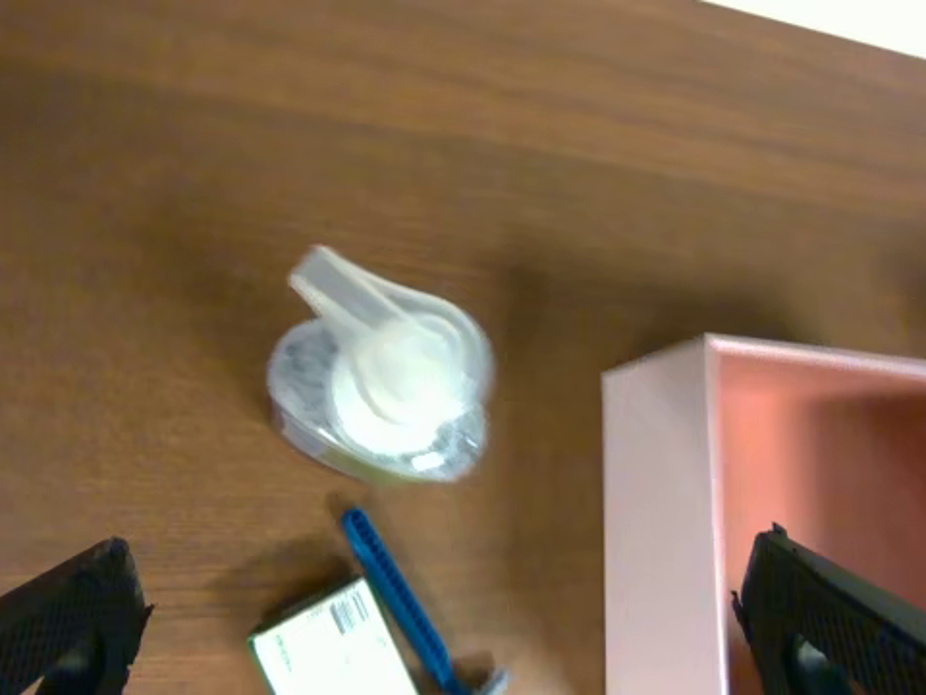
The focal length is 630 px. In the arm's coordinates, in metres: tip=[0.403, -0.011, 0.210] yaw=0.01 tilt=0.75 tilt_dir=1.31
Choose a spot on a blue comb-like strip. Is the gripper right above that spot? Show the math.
Blue comb-like strip: pixel (371, 551)
Going straight down, the gripper lands at: (332, 531)
Offset right in the image ~ 0.019 m
Offset up in the image ~ -0.008 m
Image right, in the arm's axes = (cos(yaw), sin(yaw)) = (cos(0.01), sin(0.01)) = (1.000, 0.010)
Image up, in the arm's axes = (-sin(yaw), cos(yaw)) = (-0.010, 1.000)
Move = offset right * image right + offset up * image up = 0.019 * (1.000, 0.010) + (-0.008) * (-0.010, 1.000) = (0.019, -0.008) m
New position = tip + move = (0.403, -0.011) + (0.019, -0.008) = (0.422, -0.019) m
Length of the move = sqrt(0.019**2 + (-0.008)**2) = 0.021 m
Lined up (within 0.02 m)? 0.021 >= 0.02, so no
